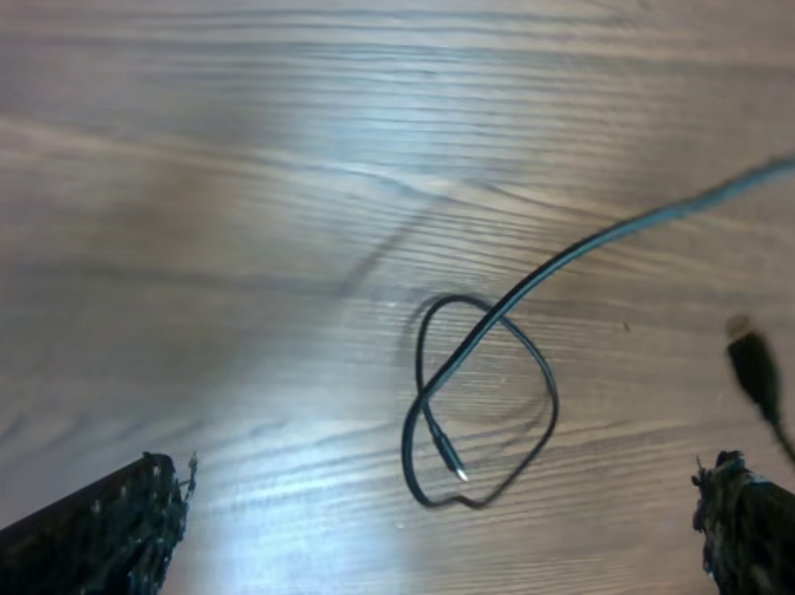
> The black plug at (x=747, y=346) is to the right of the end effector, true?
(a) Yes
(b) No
a
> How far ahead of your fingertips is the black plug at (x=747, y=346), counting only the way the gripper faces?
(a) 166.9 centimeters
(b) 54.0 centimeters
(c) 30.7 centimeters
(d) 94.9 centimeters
c
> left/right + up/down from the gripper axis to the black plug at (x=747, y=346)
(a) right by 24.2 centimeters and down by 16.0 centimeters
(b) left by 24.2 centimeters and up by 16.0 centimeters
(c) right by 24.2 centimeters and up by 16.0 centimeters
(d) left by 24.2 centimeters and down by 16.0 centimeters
a
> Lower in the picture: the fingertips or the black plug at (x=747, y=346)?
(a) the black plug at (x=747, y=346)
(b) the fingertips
b
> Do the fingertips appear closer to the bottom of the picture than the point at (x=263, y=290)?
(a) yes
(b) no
a
